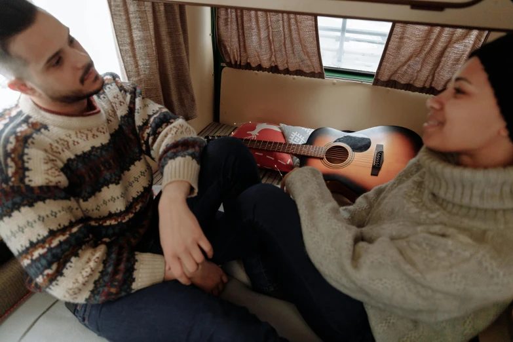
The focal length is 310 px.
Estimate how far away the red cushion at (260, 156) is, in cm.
175.7
